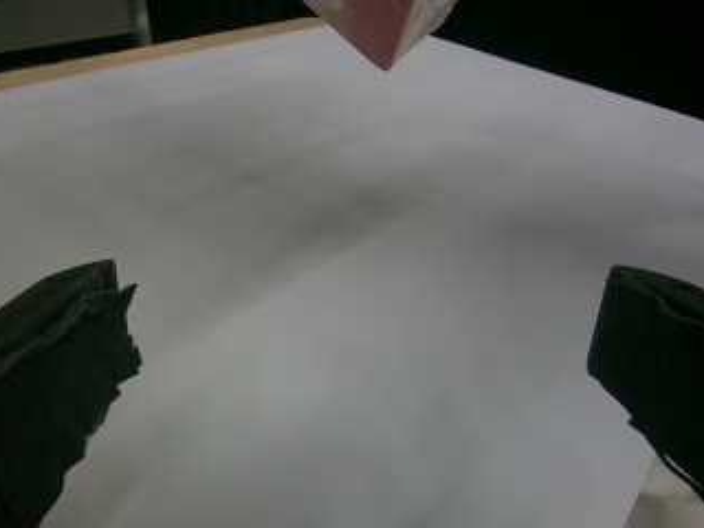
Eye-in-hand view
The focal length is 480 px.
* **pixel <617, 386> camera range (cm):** 8.6
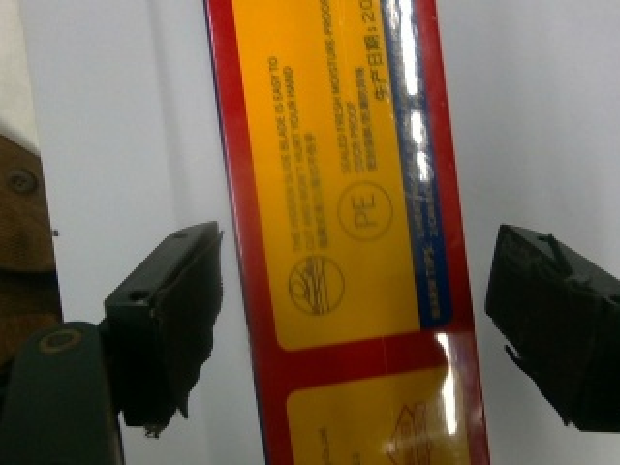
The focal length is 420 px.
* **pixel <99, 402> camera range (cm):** 5.2
